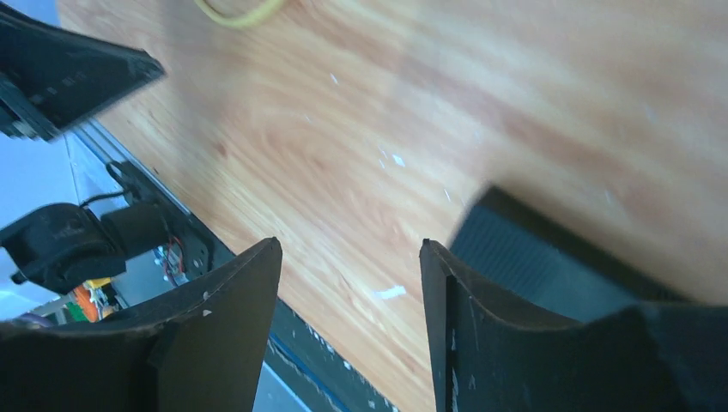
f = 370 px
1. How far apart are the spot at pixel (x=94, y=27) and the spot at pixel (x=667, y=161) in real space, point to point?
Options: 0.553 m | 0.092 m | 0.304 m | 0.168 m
0.553 m
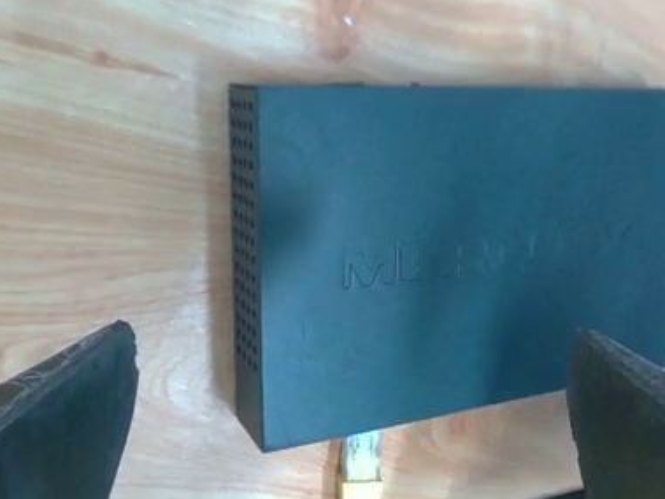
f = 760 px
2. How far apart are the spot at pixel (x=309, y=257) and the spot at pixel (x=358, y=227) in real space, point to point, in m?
0.016 m
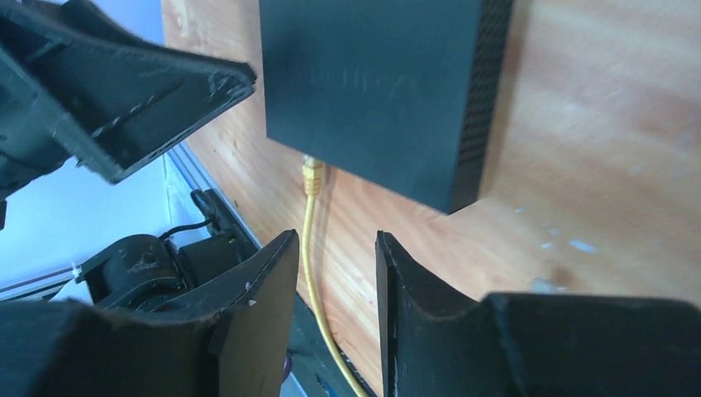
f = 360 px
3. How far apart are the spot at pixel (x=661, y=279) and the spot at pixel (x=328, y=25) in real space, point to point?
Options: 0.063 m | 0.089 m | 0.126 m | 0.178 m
0.178 m
